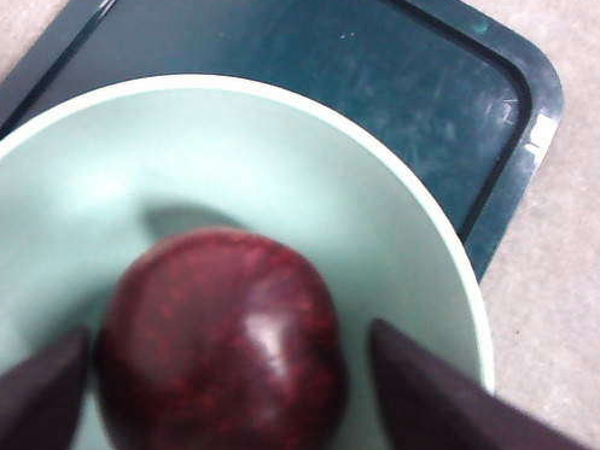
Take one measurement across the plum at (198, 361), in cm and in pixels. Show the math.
Real span ~ 5.2 cm
Edges: (94, 361), (343, 361)
Span in pixels = 343 - 94 = 249 px
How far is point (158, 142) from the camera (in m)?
0.141
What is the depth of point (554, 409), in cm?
16.9
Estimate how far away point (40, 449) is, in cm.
9.7
